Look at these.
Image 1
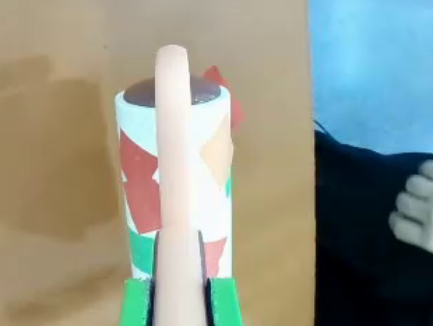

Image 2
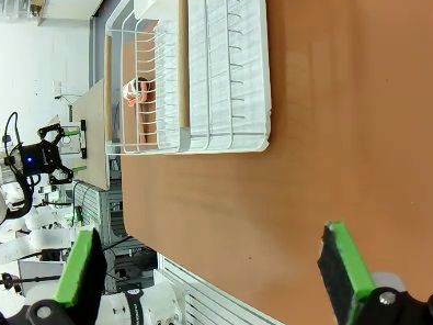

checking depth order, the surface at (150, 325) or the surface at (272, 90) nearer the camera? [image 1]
The surface at (150, 325)
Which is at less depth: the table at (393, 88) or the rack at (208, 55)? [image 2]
The table
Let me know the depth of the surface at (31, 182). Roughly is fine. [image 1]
23 cm
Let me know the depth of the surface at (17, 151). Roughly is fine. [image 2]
87 cm
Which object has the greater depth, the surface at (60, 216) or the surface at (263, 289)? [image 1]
The surface at (263, 289)
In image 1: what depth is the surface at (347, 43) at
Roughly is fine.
153 cm
